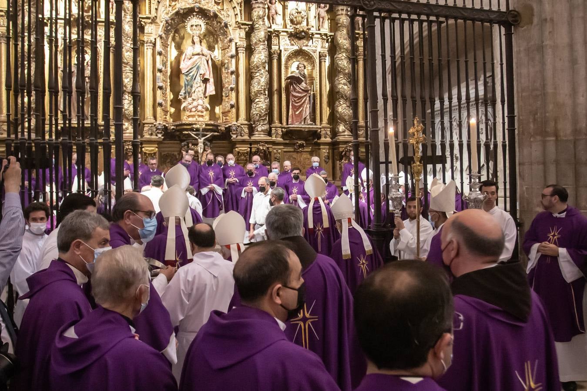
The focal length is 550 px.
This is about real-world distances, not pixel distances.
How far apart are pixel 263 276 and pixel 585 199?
5.49 meters

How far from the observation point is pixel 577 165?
20.8 feet

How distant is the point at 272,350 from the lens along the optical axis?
1.86 meters

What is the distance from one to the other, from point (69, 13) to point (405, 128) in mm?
3356

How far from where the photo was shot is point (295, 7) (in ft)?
51.0

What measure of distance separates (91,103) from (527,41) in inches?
193

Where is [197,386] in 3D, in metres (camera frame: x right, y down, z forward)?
(-0.35, 0.69, 1.96)

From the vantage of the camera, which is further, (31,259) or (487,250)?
(31,259)

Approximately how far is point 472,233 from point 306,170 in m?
13.4

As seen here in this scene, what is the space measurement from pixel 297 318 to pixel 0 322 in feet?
5.69

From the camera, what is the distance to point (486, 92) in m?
5.77

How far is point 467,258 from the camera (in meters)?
2.32

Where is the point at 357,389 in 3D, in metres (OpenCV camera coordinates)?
(0.18, 0.54, 1.52)

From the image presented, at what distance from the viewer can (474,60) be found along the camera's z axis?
5898mm

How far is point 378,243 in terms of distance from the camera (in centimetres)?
562

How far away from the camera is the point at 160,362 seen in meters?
2.06

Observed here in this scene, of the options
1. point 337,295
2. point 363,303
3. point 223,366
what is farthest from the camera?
point 337,295

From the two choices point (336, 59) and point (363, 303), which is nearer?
point (363, 303)

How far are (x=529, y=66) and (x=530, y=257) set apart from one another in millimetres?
2358

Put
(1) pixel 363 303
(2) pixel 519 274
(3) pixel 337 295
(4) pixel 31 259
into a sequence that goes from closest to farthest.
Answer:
(1) pixel 363 303, (2) pixel 519 274, (3) pixel 337 295, (4) pixel 31 259

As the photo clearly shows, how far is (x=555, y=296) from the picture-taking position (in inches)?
209

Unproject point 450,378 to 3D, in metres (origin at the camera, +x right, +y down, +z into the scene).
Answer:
(0.63, 0.73, 2.18)

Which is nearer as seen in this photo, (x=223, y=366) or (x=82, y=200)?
(x=223, y=366)
